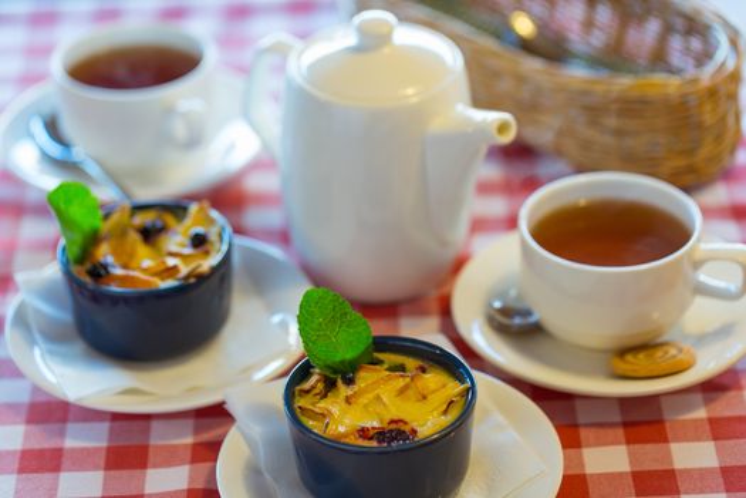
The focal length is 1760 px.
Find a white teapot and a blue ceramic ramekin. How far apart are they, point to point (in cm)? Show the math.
White teapot: pixel (374, 152), depth ≈ 93.3 cm
Blue ceramic ramekin: pixel (152, 306), depth ≈ 91.4 cm
Offset across the image ≈ 14.0 cm
Depth offset = 93.3 - 91.4 = 1.9 cm
Straight-line distance = sqrt(offset across the image^2 + depth offset^2) = sqrt(14.0^2 + 1.9^2) = 14.1 cm
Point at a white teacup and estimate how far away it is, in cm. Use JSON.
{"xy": [141, 108], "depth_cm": 107.0}
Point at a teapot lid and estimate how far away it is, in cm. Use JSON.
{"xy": [378, 60], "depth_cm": 93.7}
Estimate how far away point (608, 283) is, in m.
0.895
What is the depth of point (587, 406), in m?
0.907
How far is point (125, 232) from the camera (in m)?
0.945
